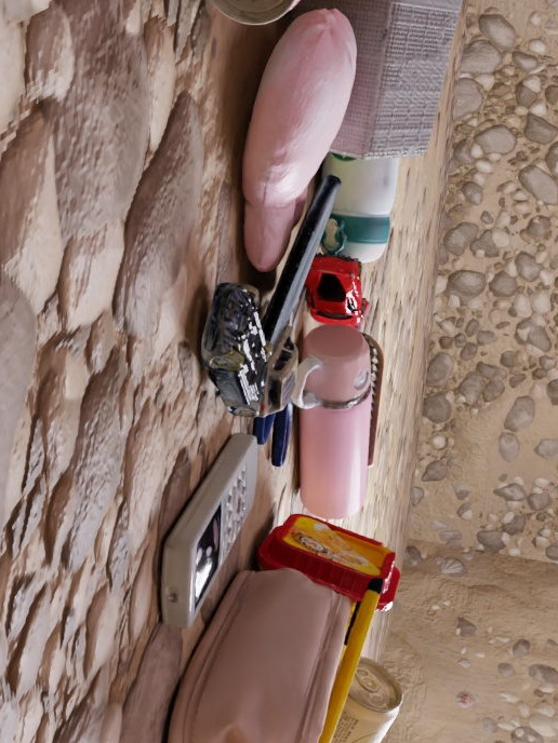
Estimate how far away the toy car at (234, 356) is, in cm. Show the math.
Edge pixels: (234, 282), (234, 414)
Real size across the line of sight ≈ 7.6 cm
Apparent size = 414 - 282 = 132 px
Focal length ≈ 990 px
Distance from the camera = focal length · real size / apparent size = 990 · 7.6 / 132 = 57.0 cm
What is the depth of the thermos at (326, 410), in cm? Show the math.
Edge pixels: (334, 325), (328, 519)
Real size across the line of sight ≈ 17.8 cm
Apparent size = √((334 - 328)² + (519 - 325)²) = 194 px
Distance from the camera = focal length · real size / apparent size = 990 · 17.8 / 194 = 90.8 cm
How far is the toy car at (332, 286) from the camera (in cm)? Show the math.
Edge pixels: (335, 255), (335, 324)
Real size across the line of sight ≈ 6.0 cm
Apparent size = 324 - 255 = 69 px
Distance from the camera = focal length · real size / apparent size = 990 · 6.0 / 69 = 86.1 cm
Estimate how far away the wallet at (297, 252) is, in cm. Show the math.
Edge pixels: (335, 175), (267, 343)
Real size across the line of sight ≈ 12.2 cm
Apparent size = √((335 - 267)² + (343 - 175)²) = 181 px
Distance from the camera = focal length · real size / apparent size = 990 · 12.2 / 181 = 66.7 cm
